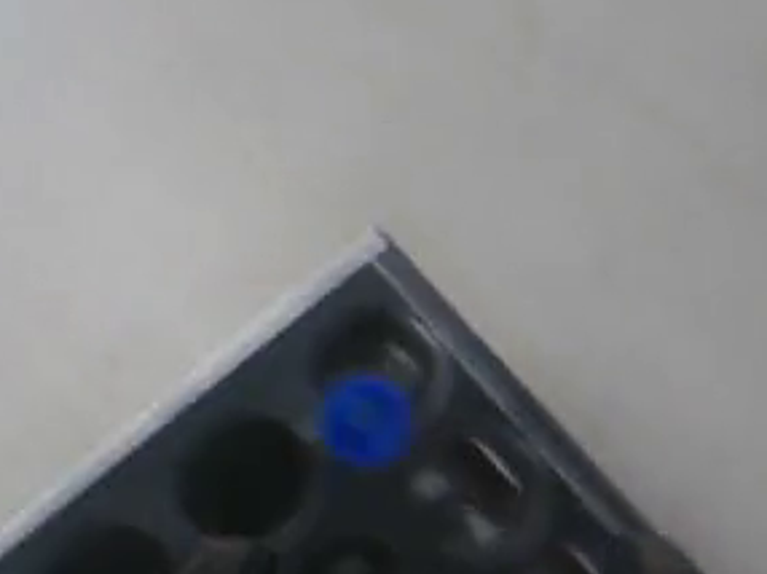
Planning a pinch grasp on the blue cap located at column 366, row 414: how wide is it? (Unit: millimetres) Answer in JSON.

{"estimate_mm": 12}

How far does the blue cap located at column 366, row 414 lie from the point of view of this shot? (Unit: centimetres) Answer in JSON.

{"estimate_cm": 16.7}

